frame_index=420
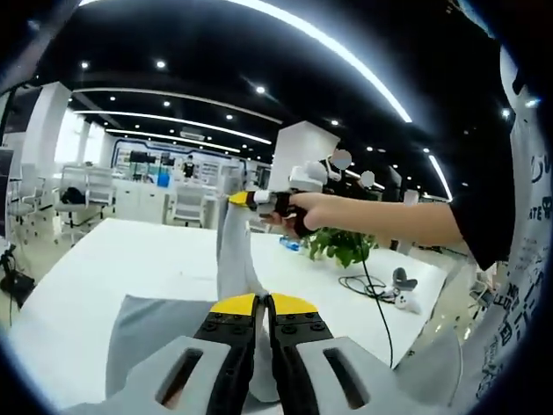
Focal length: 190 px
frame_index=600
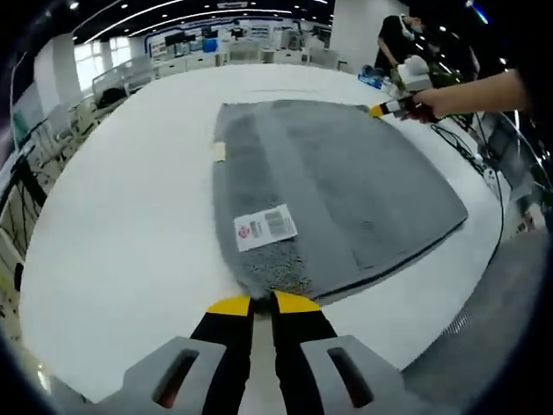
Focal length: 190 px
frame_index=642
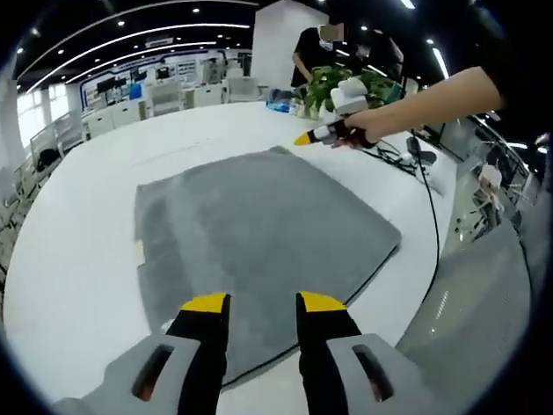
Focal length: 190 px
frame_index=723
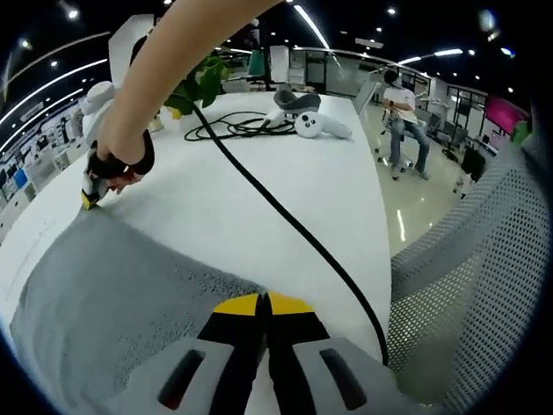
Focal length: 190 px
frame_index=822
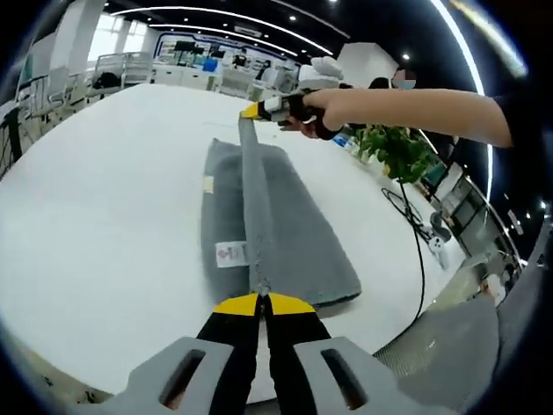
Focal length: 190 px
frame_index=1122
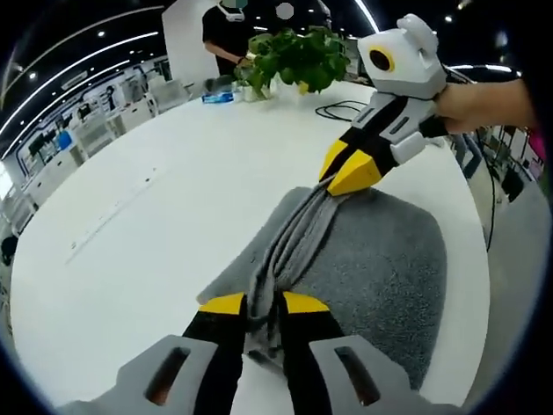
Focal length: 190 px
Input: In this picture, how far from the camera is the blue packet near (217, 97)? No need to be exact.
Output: roughly 0.7 m
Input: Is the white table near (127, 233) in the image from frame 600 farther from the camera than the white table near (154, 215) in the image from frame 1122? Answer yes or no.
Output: no
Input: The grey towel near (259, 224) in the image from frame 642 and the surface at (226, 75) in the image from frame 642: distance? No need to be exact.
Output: roughly 3.5 m
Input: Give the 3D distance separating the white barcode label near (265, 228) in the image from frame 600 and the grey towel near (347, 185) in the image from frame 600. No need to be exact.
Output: roughly 0.1 m
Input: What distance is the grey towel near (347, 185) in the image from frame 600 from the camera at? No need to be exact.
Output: roughly 0.2 m
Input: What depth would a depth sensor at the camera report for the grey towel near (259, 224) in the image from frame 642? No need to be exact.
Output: roughly 0.3 m
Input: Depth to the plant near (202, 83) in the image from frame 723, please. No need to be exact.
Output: roughly 0.4 m
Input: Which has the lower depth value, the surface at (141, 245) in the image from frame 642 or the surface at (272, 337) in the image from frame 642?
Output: the surface at (272, 337) in the image from frame 642
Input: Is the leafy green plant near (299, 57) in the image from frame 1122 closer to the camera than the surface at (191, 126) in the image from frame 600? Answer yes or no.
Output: no
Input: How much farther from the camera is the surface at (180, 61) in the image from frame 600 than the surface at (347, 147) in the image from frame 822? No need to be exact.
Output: 0.8 m
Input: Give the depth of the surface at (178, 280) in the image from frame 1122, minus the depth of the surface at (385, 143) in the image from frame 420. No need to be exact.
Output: -3.5 m
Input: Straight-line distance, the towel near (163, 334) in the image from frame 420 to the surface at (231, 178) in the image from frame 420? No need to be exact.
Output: roughly 3.7 m
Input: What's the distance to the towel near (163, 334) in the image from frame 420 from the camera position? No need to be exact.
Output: roughly 0.3 m
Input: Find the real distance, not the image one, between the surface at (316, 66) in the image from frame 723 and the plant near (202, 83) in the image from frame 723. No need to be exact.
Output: roughly 5.8 m
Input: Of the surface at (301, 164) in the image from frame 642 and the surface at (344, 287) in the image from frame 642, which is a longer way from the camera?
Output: the surface at (301, 164) in the image from frame 642
